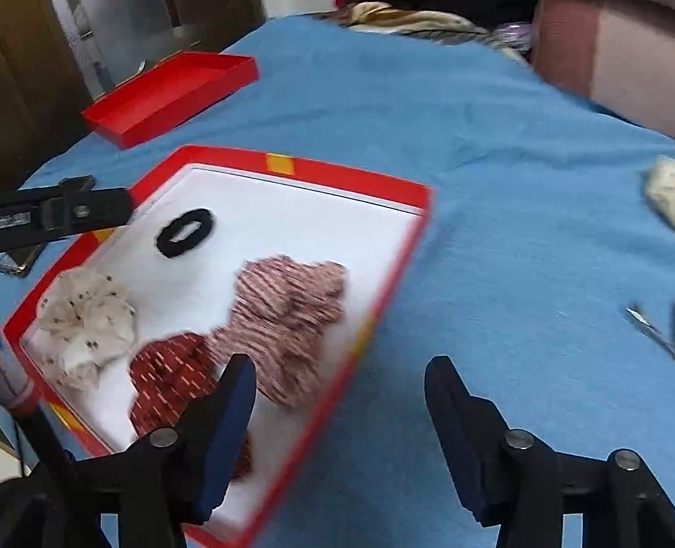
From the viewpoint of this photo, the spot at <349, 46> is 20.1 in away.
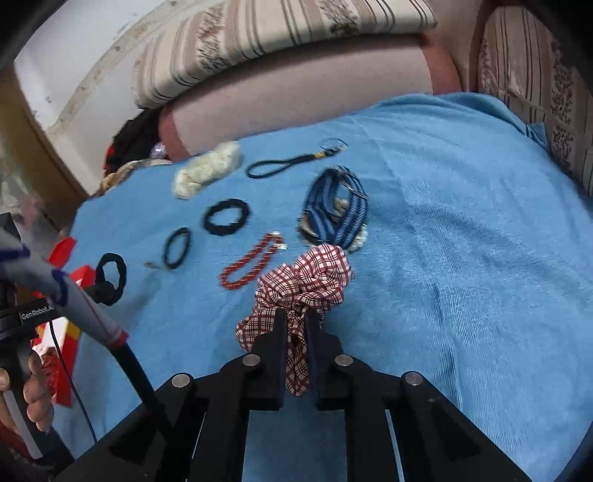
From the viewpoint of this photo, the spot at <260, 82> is 15.1 in away.
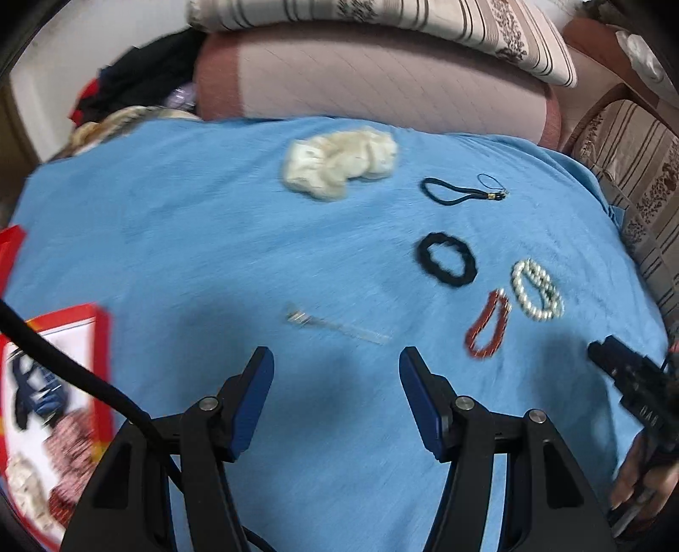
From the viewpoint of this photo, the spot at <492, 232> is 9.8 in away.
